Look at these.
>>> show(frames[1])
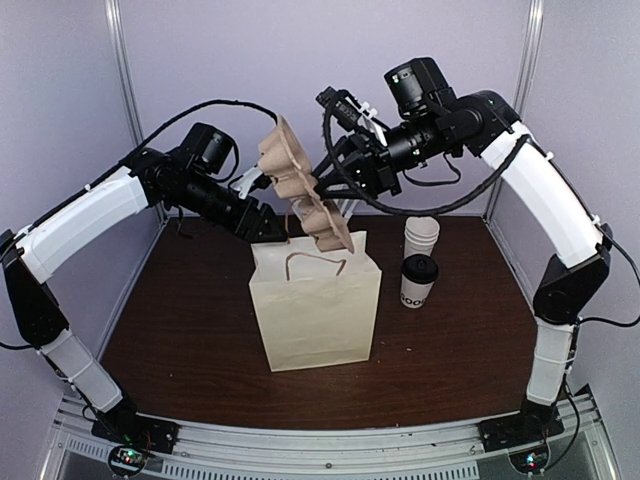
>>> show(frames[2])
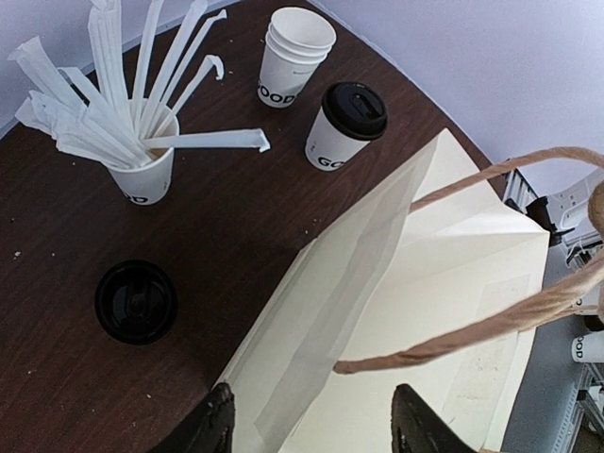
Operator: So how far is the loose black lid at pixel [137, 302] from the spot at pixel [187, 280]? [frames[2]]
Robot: 0.065 metres
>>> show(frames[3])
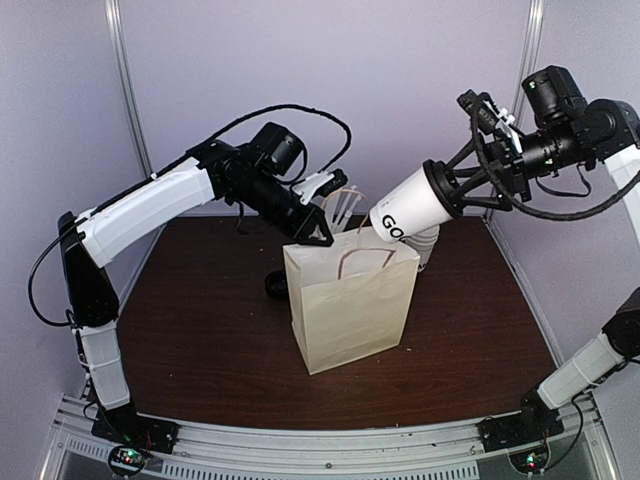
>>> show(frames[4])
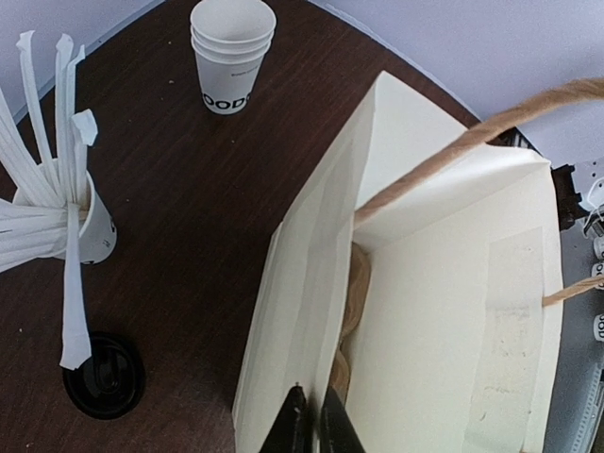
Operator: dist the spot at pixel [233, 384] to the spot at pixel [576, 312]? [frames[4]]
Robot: 0.660 metres
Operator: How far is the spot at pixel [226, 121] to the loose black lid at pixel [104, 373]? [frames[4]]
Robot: 0.333 metres
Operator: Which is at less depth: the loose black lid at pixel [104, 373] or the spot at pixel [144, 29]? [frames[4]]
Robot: the loose black lid at pixel [104, 373]
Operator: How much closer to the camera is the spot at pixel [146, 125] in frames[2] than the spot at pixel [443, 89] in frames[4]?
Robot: 0.237 metres
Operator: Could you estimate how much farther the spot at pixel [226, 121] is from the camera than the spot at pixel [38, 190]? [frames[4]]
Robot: 0.180 metres
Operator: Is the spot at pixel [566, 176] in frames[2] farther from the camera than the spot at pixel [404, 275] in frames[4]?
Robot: yep
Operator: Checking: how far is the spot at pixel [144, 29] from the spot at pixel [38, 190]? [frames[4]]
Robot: 0.348 metres
